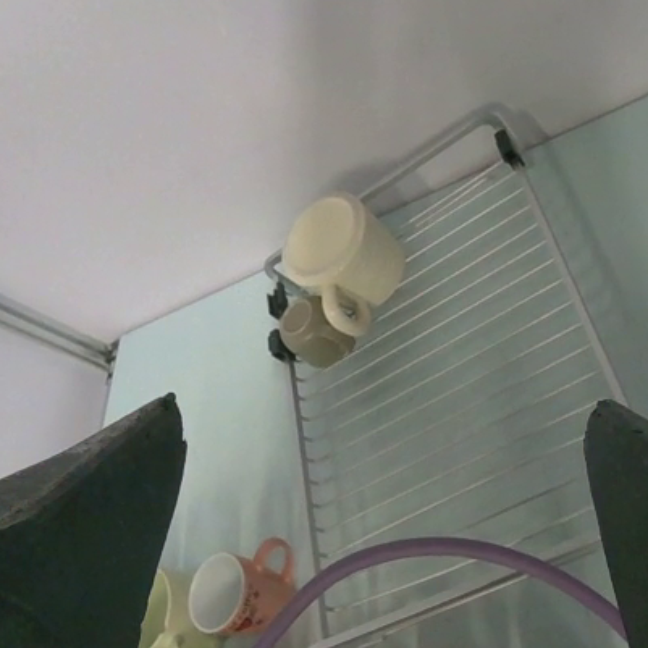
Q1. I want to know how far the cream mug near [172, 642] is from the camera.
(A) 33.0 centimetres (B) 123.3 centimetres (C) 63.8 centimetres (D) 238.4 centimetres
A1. C

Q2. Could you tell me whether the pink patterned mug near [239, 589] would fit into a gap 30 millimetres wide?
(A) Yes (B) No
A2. B

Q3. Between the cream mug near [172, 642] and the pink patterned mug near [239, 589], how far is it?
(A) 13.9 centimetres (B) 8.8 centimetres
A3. B

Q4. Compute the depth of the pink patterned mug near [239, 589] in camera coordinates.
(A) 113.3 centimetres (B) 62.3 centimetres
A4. B

